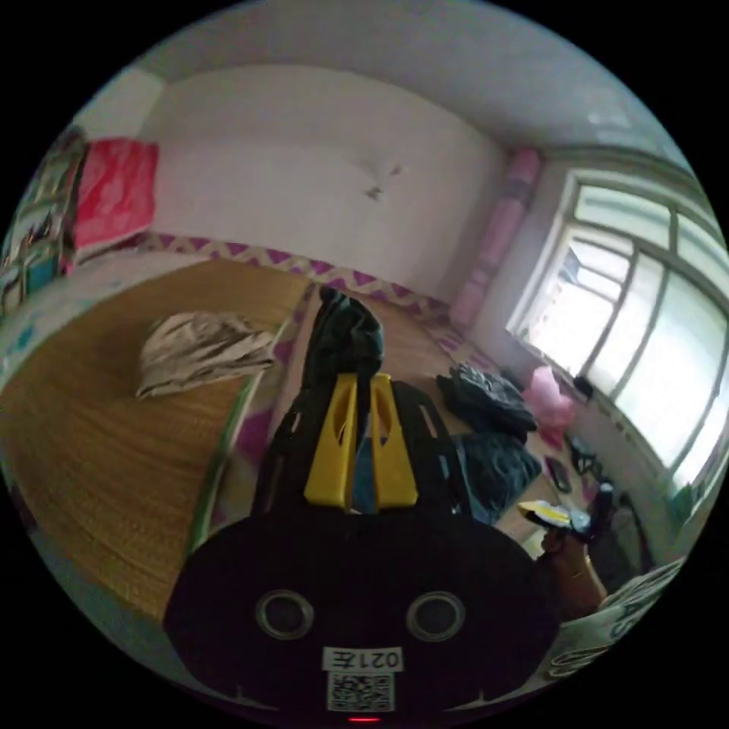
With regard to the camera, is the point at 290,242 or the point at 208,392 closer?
the point at 208,392

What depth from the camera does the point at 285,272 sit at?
1.88m

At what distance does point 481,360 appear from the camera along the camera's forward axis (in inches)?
72.65

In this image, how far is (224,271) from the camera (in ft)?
4.56

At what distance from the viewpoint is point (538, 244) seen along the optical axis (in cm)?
154.8

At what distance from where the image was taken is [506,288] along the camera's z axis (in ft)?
6.30

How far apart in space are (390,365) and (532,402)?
101.0 centimetres

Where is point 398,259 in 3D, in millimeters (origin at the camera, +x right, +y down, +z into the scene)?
(319, -1239, 2203)

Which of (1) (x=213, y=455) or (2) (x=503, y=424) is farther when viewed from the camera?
(2) (x=503, y=424)

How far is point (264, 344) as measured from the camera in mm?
750

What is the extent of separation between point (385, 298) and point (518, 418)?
1.98 m

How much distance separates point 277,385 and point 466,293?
2288mm

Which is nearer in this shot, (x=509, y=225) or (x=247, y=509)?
(x=247, y=509)

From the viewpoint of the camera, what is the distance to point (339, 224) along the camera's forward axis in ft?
6.16

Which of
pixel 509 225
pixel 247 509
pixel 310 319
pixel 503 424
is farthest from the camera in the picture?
pixel 509 225

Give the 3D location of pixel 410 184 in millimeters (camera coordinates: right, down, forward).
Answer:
(429, -1950, 1736)

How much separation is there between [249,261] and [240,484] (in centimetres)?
222.0

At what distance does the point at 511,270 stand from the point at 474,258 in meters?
0.60

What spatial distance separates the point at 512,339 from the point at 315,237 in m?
2.22

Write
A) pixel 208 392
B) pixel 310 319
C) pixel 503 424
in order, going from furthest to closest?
pixel 310 319
pixel 503 424
pixel 208 392

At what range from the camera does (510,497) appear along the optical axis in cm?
56.2

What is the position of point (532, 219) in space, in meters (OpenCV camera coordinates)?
(1.774, -1.645, 1.568)

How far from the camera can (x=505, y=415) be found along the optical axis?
2.679 feet
